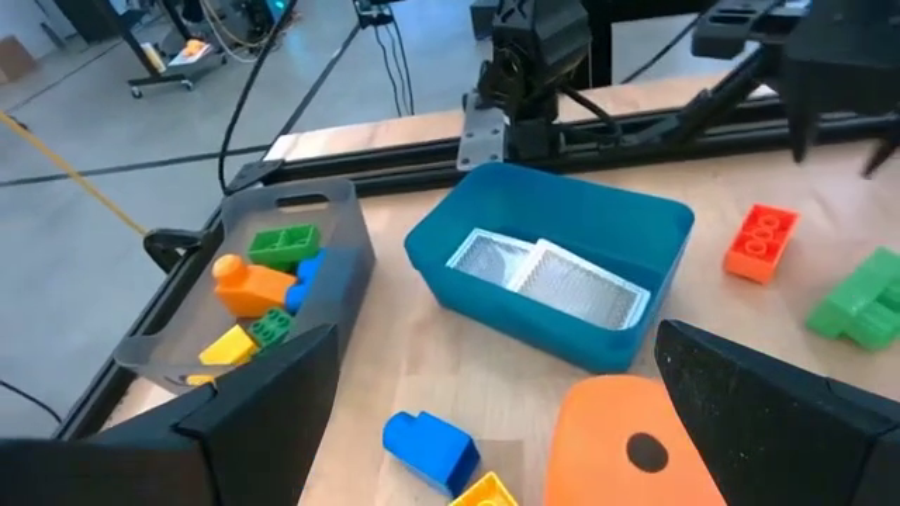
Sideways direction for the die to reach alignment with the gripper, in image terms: left.
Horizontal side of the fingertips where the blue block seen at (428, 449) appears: left
